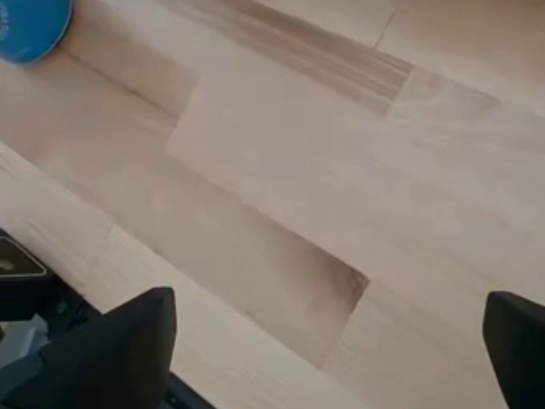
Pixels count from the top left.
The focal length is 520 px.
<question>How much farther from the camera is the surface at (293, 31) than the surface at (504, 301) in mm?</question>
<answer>about 165 mm</answer>
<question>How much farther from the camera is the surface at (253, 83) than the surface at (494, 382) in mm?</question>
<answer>about 65 mm</answer>
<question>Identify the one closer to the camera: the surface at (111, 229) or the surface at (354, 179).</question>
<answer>the surface at (354, 179)</answer>
